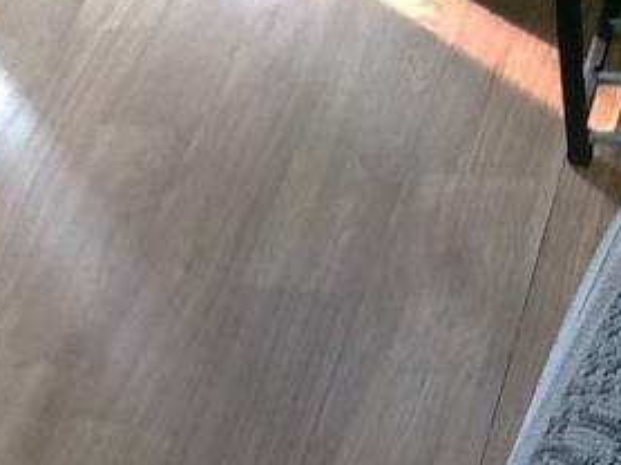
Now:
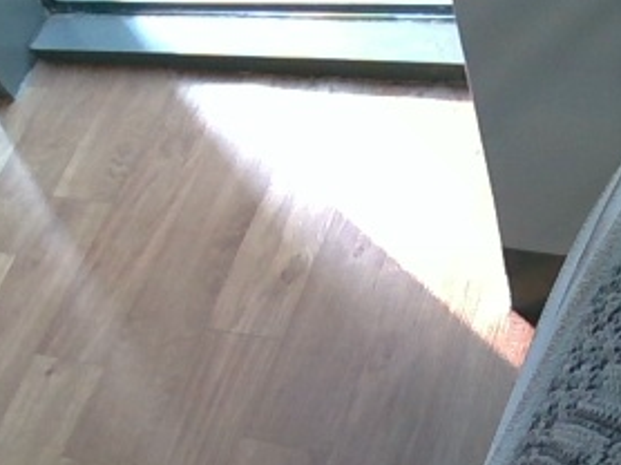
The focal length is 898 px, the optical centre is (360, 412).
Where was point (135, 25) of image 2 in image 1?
hidden
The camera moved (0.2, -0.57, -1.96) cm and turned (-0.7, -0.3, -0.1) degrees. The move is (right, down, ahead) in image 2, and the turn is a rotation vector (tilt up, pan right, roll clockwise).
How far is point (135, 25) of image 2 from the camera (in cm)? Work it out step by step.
In image 1: hidden, so can't triangulate
Depth by eye ≈ 128.0 cm
